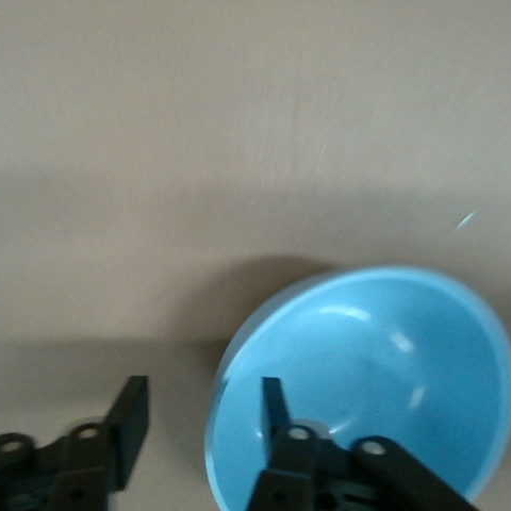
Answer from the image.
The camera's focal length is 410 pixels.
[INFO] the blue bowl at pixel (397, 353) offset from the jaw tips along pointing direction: 0.03 m.
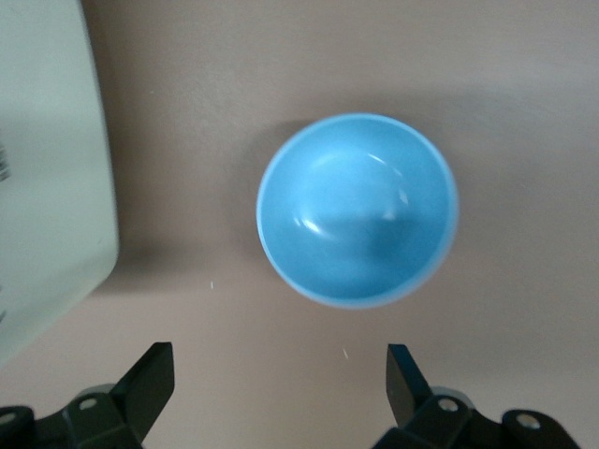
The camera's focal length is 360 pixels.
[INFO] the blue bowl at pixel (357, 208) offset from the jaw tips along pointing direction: 0.12 m.
